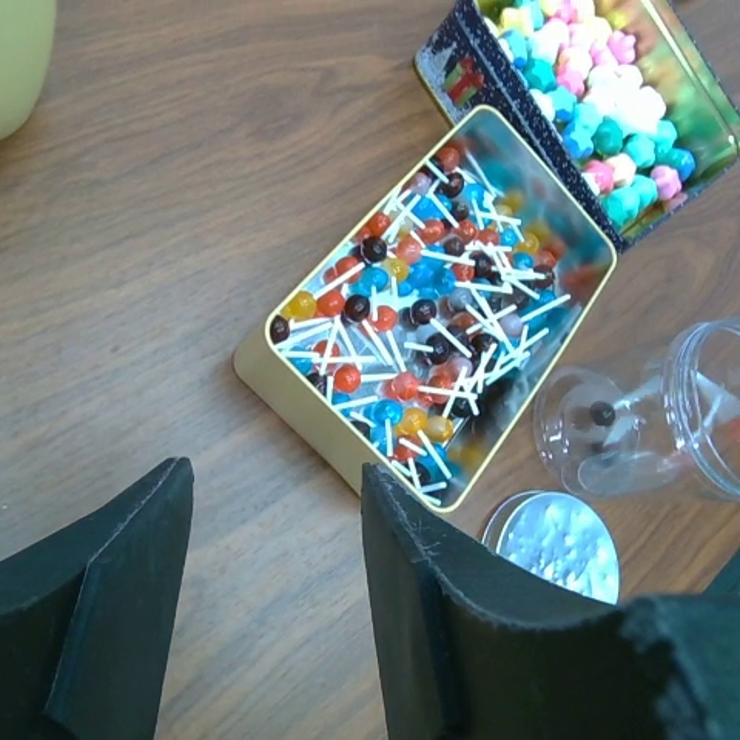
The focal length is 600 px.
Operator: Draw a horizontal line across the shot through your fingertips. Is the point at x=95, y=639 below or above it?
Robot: Below
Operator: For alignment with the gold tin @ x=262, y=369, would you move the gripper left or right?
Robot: Left
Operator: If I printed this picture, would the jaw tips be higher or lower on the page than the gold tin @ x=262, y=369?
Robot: Lower
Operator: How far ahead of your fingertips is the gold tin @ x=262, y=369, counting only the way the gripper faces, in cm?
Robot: 9.3 cm
